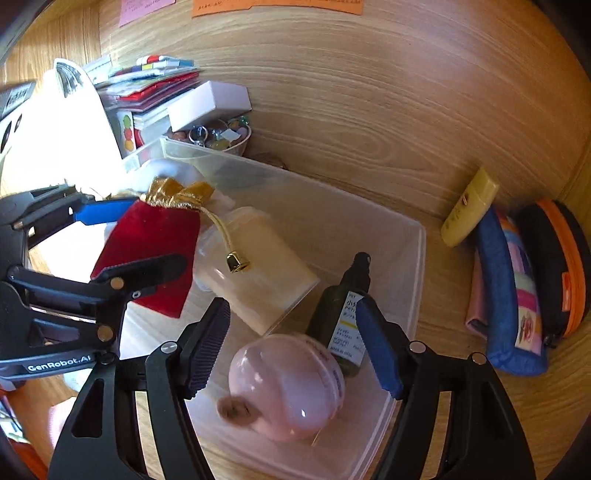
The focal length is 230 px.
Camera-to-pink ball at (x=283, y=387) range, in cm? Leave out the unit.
8.4
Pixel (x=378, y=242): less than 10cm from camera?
no
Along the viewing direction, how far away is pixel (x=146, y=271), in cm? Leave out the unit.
9.3
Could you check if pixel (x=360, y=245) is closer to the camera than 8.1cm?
no
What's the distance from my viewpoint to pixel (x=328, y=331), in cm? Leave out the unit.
12.0
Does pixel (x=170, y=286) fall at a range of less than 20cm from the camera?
yes
